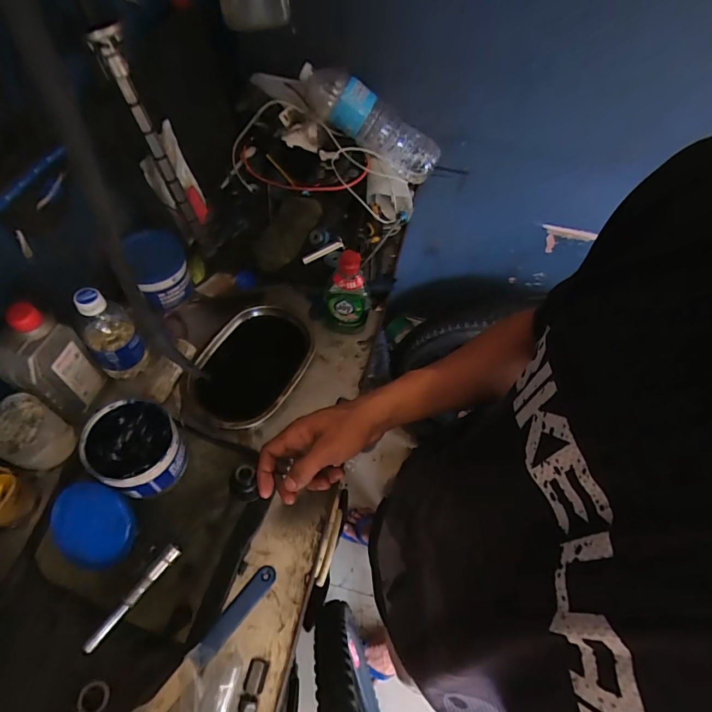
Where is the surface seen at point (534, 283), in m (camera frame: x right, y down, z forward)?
(0.496, -0.203, 1.157)

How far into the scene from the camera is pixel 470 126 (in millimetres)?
835

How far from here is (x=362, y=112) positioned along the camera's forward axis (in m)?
0.820

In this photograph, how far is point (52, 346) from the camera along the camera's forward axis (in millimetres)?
483

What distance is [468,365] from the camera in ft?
1.537

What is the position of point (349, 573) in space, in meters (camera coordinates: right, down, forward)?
(-0.021, 0.673, 1.286)

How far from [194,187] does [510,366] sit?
58.8 centimetres

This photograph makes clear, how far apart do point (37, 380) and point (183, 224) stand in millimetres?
316

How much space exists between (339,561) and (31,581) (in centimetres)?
94.2

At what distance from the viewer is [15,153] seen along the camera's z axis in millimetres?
411

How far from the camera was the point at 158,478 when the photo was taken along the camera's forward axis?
1.671 feet

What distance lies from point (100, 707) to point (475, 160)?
42.11 inches

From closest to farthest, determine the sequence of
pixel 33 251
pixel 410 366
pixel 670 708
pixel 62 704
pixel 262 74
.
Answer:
pixel 670 708, pixel 62 704, pixel 33 251, pixel 262 74, pixel 410 366

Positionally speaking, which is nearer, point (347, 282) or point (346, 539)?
point (347, 282)

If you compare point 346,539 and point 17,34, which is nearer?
point 17,34

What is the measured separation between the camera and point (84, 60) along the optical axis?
1.527 ft

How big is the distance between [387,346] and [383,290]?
63.7 centimetres

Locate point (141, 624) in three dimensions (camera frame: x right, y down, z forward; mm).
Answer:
(-242, 303, 469)

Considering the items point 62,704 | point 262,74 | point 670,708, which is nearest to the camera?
point 670,708

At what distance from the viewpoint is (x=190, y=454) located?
22.66 inches

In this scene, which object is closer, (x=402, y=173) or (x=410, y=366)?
(x=402, y=173)

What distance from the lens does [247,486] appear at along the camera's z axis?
1.725 ft

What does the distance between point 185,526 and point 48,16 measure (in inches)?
22.87
